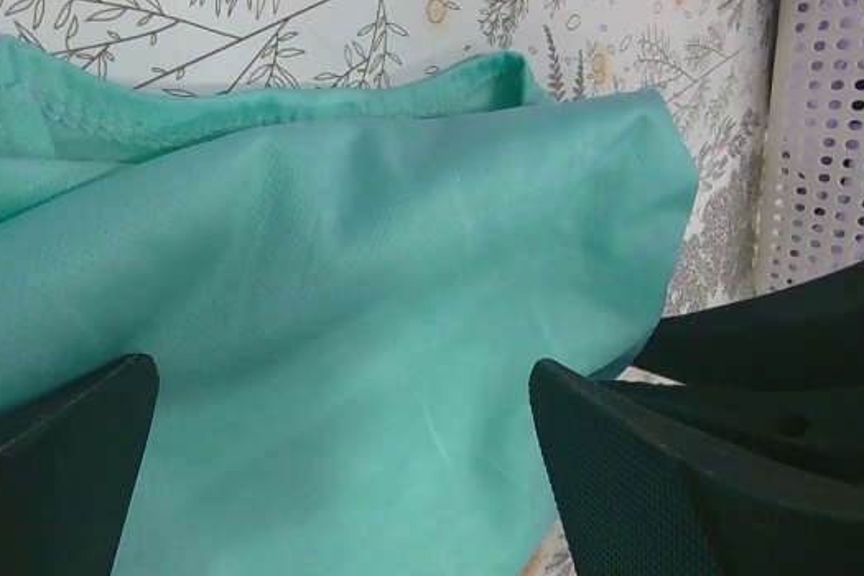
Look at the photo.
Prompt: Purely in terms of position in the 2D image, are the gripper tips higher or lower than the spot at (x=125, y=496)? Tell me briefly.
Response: In the 2D image, the gripper tips appear higher than the spot at (x=125, y=496).

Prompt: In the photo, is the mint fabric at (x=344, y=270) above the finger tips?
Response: Yes.

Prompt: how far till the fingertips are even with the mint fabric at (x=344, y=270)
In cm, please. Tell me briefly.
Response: About 2.5 centimeters, forward only.

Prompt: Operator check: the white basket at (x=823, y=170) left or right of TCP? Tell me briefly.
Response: From what I can see, right.

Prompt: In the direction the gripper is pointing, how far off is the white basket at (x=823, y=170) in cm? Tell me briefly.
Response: That'd be 23.0 centimeters.

